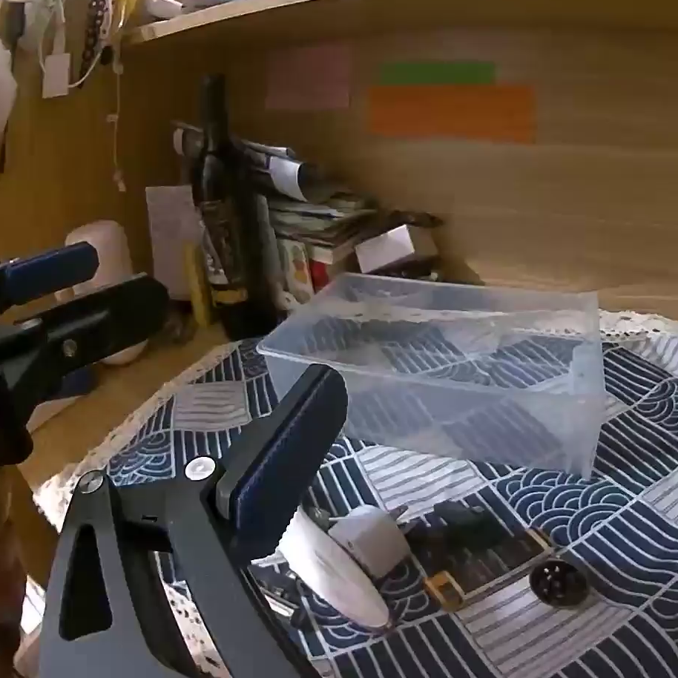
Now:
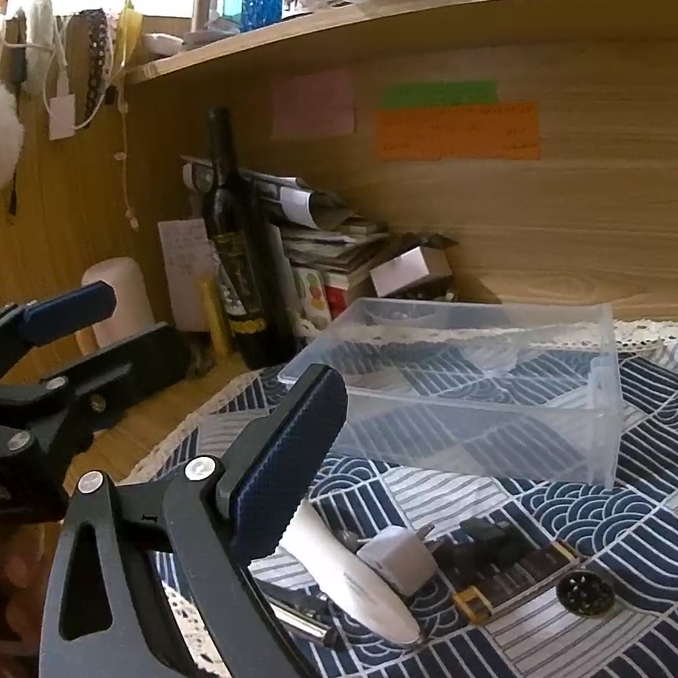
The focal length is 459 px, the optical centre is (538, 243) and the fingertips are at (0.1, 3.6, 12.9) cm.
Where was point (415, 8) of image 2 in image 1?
out of view
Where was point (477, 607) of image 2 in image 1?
[448, 593]
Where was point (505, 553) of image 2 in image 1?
[479, 538]
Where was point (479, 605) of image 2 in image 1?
[451, 591]
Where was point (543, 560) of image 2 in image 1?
[517, 547]
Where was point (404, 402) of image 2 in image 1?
[385, 380]
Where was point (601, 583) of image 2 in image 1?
[576, 573]
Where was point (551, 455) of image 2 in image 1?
[530, 441]
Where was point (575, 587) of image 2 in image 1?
[548, 576]
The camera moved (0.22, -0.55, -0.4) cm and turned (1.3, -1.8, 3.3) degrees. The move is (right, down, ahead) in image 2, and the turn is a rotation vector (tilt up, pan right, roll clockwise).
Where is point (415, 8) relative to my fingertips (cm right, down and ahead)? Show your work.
Same point in image 1: out of view, so can't triangulate
Estimated depth ≈ 27.1 cm
Right of the camera ≈ -8.3 cm
Down from the camera ≈ -15.8 cm
From the fingertips = (right, down, depth) - fingertips = (-8.3, -15.8, 27.1) - (0.1, 3.6, 12.9) = (-8.4, -19.4, 14.2) cm
Between the fingers? no
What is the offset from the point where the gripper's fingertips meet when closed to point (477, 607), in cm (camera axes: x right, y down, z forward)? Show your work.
Same point in image 1: (448, 593)
Lens distortion: too large to triangulate
Estimated depth ≈ 19.1 cm
Right of the camera ≈ -3.4 cm
Down from the camera ≈ 20.0 cm
From the fingertips = (right, down, depth) - fingertips = (-3.4, 20.0, 19.1) - (0.1, 3.6, 12.9) = (-3.5, 16.4, 6.2) cm
Between the fingers? no
